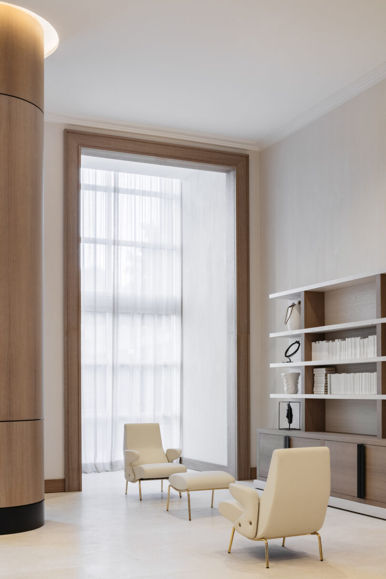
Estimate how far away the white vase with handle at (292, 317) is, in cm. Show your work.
Edge pixels: (293, 302), (292, 330)
Physical span ≈ 32.7 cm
Span in the image = √((293 − 292)² + (330 − 302)²) = 28 px
Focal length ≈ 640 px
Depth = focal length × physical span / span in the image = 640 × 32.7 / 28 = 747.4 cm
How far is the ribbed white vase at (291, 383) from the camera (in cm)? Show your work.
Edge pixels: (290, 372), (290, 394)
Physical span ≈ 25.5 cm
Span in the image = 394 − 372 = 22 px
Depth = focal length × physical span / span in the image = 640 × 25.5 / 22 = 741.8 cm
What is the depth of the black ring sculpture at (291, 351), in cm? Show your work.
Edge pixels: (299, 340), (286, 359)
Physical span ≈ 27.6 cm
Span in the image = √((299 − 286)² + (359 − 340)²) = 23 px
Depth = focal length × physical span / span in the image = 640 × 27.6 / 23 = 768.0 cm
